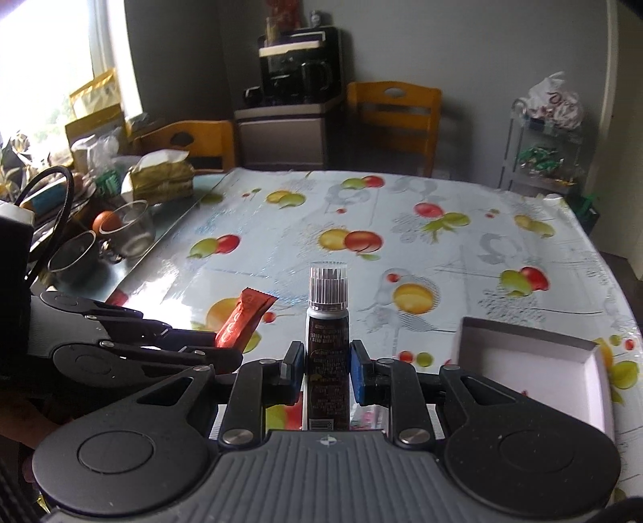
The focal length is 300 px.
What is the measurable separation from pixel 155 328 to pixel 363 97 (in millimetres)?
1354

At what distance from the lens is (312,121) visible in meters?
1.08

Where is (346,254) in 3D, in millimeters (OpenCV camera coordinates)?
(27, -35, 456)

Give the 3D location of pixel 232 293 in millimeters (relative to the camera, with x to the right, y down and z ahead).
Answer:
(-135, 23, 408)

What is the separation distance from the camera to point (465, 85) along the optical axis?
3.539 ft

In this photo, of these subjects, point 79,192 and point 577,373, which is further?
point 79,192

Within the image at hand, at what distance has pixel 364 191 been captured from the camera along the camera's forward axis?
60.1cm

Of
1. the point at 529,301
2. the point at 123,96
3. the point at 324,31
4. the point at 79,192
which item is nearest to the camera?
the point at 529,301

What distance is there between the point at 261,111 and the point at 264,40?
440 mm

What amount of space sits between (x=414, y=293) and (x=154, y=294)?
0.39 m

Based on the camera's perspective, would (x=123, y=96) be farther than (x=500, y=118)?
No

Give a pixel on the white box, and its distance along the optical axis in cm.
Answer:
(534, 361), 27.9 cm

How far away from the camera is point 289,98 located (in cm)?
116.6

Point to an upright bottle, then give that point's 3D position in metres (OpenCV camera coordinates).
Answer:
(327, 361), at (0.000, 0.036, 0.125)

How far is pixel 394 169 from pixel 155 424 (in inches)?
57.72

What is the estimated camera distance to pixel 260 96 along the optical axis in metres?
1.16

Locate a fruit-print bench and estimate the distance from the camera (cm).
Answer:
(461, 257), 43.1 cm

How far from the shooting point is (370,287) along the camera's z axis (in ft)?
1.31

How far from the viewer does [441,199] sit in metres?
0.56

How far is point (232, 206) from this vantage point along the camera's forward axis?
0.60 meters
